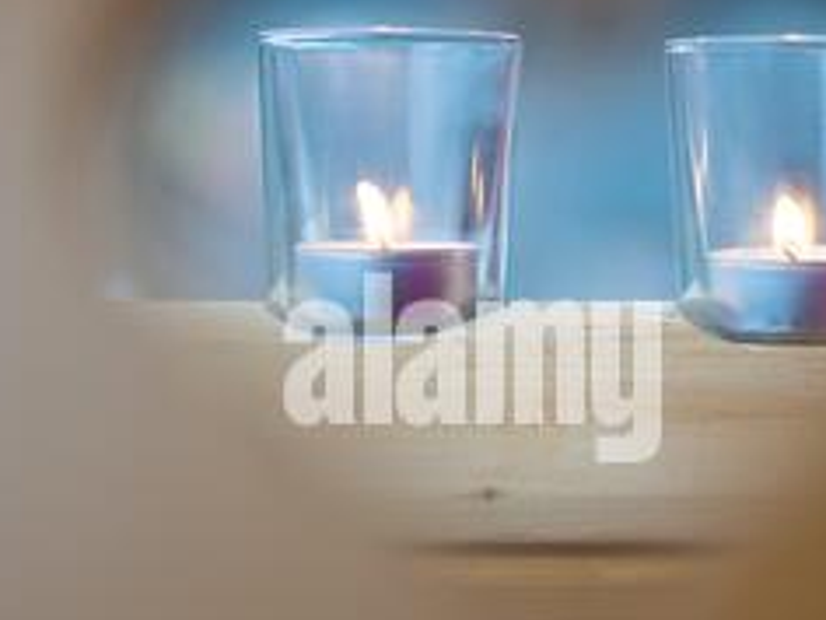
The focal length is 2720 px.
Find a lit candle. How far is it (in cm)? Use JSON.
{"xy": [386, 260], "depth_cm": 56.7}
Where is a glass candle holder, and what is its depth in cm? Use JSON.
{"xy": [796, 183], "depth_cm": 59.7}
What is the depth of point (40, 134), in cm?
61.8
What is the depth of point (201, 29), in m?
0.622
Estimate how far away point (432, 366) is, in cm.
60.6
